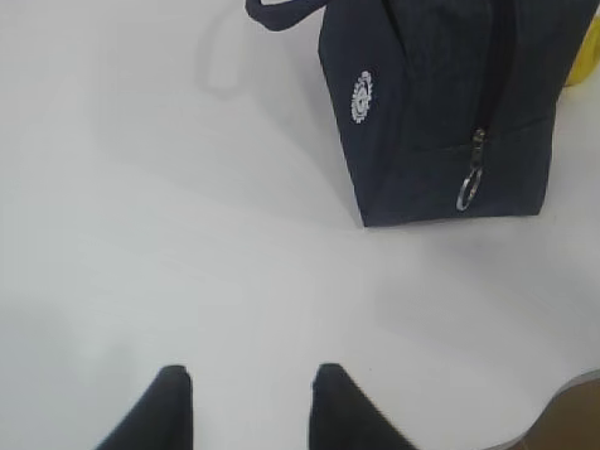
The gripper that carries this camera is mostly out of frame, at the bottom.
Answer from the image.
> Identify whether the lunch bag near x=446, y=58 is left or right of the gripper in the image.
Should be right.
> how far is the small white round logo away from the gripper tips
The fingertips are 34.9 cm from the small white round logo.
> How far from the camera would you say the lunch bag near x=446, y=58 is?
Estimated at 34.6 cm.
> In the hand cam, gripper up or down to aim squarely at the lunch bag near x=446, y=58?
Go up to aim at the lunch bag near x=446, y=58.
